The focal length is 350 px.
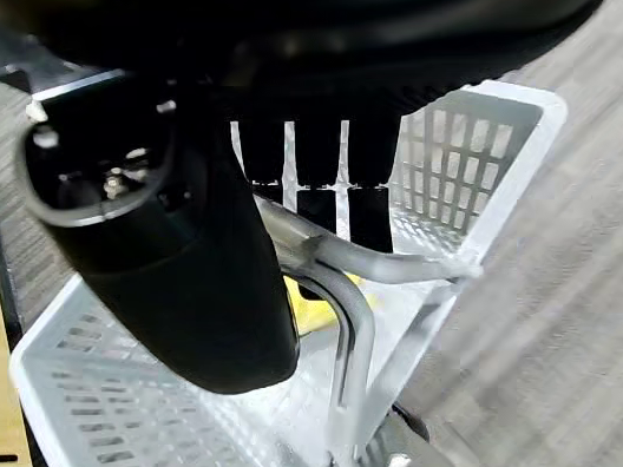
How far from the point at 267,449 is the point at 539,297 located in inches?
18.82

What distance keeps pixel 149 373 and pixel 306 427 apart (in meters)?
0.175

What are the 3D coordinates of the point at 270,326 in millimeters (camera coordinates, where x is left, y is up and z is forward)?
(9, -20, 75)

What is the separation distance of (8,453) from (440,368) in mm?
797

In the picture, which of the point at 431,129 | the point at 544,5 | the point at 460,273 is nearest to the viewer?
the point at 544,5

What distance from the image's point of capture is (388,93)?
61mm

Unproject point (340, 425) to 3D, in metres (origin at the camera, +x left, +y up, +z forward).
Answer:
(-0.011, -0.075, 0.142)

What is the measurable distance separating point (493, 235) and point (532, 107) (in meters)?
0.092

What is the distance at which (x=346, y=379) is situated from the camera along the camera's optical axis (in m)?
0.120

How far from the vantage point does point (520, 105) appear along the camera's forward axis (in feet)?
0.807

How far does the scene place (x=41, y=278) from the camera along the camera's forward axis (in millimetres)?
943

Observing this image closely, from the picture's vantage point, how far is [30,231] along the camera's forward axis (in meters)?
1.052

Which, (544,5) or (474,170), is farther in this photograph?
(474,170)

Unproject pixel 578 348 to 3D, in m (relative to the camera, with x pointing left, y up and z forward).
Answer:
(-0.386, -0.167, 0.543)

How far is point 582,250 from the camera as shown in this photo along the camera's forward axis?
0.609 m

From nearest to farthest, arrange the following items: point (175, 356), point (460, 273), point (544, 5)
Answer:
1. point (544, 5)
2. point (175, 356)
3. point (460, 273)

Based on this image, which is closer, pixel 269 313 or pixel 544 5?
pixel 544 5

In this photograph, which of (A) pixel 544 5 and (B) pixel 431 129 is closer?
(A) pixel 544 5

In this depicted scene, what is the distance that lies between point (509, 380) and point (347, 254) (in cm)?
57.4

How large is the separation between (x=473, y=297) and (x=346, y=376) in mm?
563

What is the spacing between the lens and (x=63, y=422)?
10.28 inches

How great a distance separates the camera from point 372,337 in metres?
0.112

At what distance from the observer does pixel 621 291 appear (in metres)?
0.564
